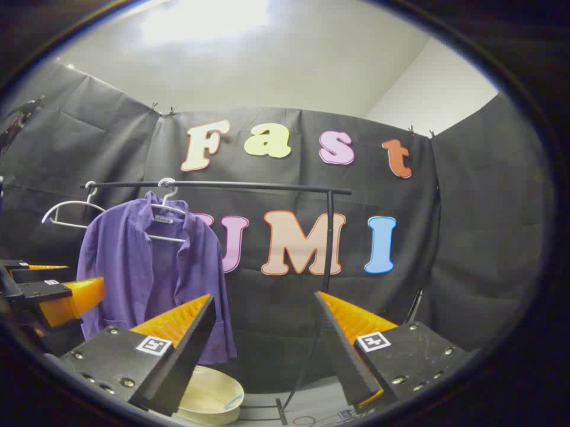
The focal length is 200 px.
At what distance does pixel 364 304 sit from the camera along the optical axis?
2.515ft

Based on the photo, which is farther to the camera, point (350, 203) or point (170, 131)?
point (170, 131)

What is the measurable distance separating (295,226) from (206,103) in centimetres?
127.1

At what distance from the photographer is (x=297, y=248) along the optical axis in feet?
2.647

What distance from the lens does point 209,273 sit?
0.544 m

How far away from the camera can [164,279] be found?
0.459m

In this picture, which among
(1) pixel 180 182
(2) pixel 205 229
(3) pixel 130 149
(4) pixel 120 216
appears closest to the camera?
(4) pixel 120 216

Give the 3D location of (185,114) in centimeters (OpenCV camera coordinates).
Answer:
(-66.1, -79.3, 101.8)

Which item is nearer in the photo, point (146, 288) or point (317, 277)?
point (146, 288)

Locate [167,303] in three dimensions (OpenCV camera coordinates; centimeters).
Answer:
(-36.0, 32.6, 44.9)

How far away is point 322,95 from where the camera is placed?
1381mm

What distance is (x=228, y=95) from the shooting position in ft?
4.159

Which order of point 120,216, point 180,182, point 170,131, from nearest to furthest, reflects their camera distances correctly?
1. point 120,216
2. point 180,182
3. point 170,131

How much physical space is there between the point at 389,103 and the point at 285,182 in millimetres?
1368

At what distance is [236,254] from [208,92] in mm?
1451

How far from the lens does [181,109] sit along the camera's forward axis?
108.5 cm

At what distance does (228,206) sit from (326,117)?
2.691 feet

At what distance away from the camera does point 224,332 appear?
54.6 cm

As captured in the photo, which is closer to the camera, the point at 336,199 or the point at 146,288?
the point at 146,288

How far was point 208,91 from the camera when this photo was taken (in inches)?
45.88

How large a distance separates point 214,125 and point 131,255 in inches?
36.79

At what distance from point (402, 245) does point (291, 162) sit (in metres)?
0.725

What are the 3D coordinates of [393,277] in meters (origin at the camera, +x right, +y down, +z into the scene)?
(0.548, 0.350, 0.782)
